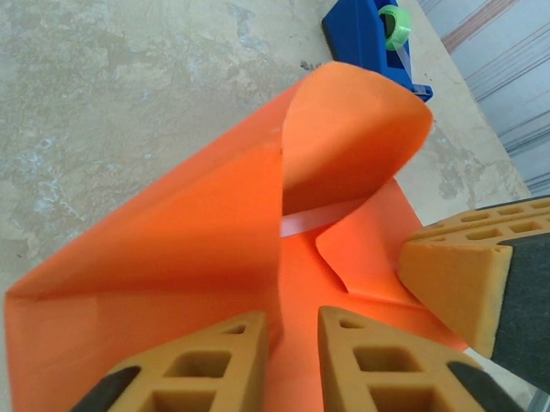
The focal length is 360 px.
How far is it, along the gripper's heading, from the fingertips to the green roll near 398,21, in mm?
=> 342 mm
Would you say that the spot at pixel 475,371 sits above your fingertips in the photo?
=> no
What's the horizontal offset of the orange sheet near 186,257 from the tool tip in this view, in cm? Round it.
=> left by 2 cm
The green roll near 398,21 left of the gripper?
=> no
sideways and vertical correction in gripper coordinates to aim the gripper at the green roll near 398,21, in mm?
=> right by 113 mm and up by 73 mm
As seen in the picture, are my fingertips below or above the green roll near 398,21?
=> below
